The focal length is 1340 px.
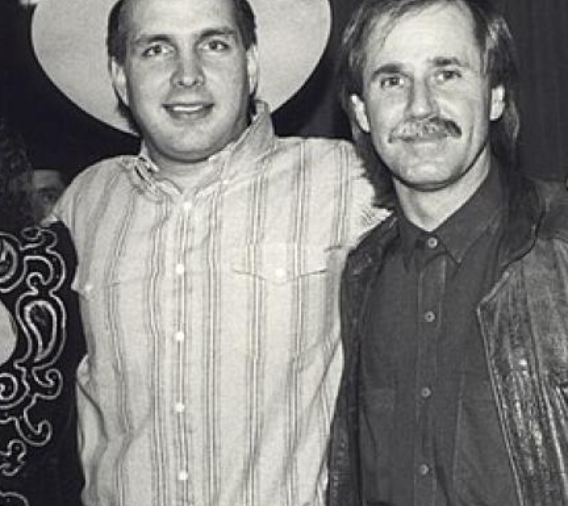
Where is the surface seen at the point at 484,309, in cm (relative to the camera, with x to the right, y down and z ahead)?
(25, 7, 170)

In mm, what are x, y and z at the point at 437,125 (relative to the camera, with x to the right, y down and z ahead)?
(197, -163, 1745)

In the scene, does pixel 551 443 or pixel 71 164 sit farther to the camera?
pixel 71 164

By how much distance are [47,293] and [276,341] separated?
1.29 ft

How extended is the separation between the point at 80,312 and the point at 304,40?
0.56m

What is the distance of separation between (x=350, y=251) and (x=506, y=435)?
41 centimetres

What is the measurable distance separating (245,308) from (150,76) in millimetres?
368

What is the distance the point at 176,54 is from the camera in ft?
6.48

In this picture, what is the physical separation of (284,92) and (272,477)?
0.63 m

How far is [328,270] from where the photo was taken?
196cm

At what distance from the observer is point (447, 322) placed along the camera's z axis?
5.69ft

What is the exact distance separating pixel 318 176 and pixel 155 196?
247mm

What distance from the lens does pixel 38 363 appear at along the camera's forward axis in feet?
6.80

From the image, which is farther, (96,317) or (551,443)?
(96,317)

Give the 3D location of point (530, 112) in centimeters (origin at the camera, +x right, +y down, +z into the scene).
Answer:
(42, -24, 231)

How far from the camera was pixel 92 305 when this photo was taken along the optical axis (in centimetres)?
203

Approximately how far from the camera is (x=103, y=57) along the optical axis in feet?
7.04

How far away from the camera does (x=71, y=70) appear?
7.16 feet

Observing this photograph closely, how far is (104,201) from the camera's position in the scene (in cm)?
209

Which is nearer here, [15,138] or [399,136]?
[399,136]

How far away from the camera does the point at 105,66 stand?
84.7 inches
